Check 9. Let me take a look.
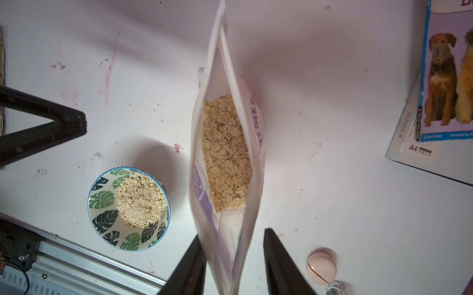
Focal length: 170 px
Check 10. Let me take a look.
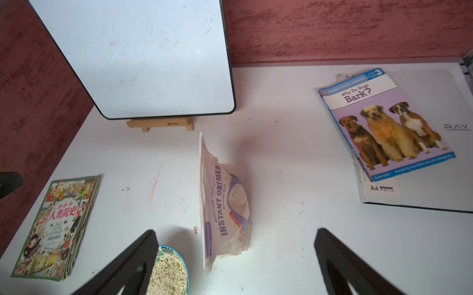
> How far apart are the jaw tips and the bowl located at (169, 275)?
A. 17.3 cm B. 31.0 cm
B.
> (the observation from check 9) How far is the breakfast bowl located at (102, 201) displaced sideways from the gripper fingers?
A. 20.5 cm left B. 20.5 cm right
A.
